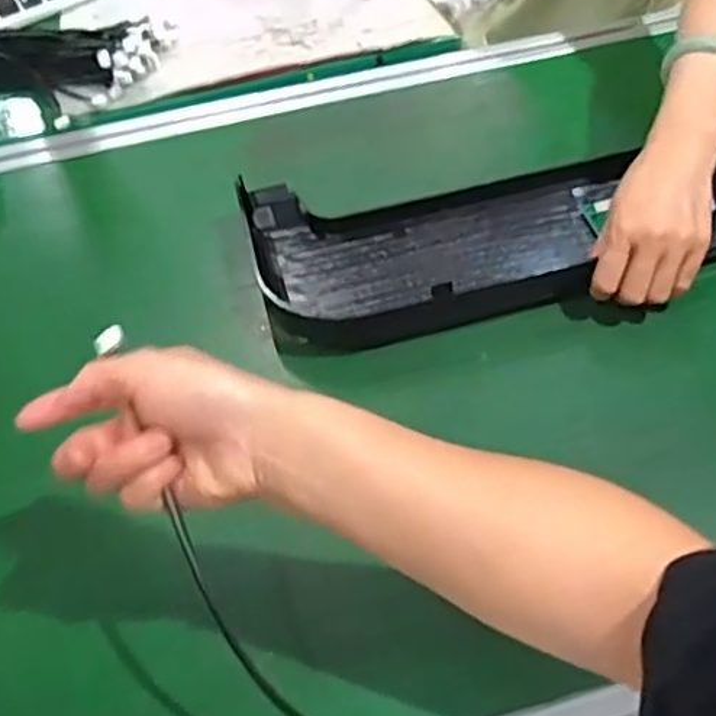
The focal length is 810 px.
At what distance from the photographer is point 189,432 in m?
0.36

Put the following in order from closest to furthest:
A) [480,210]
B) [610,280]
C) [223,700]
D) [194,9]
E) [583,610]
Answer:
[583,610] → [223,700] → [610,280] → [480,210] → [194,9]

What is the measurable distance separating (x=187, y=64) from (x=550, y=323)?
510 mm

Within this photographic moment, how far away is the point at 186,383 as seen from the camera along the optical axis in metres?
0.35

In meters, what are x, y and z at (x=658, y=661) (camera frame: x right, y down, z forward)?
(0.118, 0.119, 0.312)

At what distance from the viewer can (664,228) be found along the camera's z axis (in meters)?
0.55

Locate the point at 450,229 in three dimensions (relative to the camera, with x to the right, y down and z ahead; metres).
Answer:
(0.078, -0.109, 0.678)

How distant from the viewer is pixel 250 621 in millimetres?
473

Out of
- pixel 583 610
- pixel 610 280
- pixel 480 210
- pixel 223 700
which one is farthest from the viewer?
pixel 480 210

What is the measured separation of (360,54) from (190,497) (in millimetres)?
620

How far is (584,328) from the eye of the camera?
59.0cm

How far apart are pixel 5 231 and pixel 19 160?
91 mm

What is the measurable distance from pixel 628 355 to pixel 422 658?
0.872 feet

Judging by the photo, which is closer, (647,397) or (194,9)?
(647,397)

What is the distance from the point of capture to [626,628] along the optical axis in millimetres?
328

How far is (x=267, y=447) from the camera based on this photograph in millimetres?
359

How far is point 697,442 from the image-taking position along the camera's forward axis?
596 mm

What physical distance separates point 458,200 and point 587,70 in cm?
23.8

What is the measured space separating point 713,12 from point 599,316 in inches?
10.30

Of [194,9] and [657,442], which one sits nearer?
[657,442]

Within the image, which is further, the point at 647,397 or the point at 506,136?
the point at 506,136

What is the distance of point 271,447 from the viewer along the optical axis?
0.36 metres

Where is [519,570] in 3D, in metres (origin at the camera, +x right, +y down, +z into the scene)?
(0.068, 0.089, 0.338)
